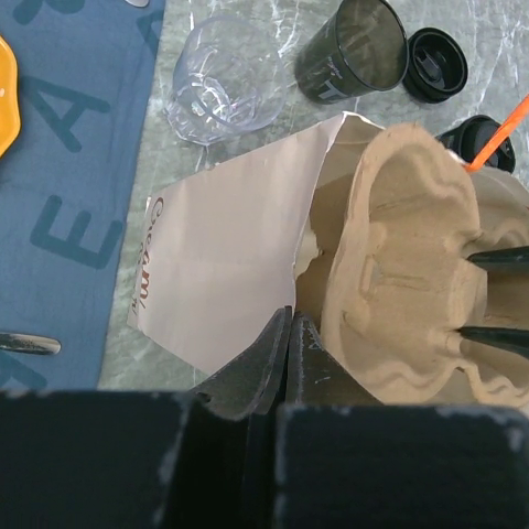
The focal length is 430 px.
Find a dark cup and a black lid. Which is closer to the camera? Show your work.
Dark cup: pixel (365, 57), depth ≈ 44.6 cm
Black lid: pixel (436, 76), depth ≈ 54.9 cm
Comparison: 44.6 < 54.9
Closer: dark cup
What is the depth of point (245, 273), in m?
0.187
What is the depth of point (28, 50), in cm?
31.8
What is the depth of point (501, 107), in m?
0.668
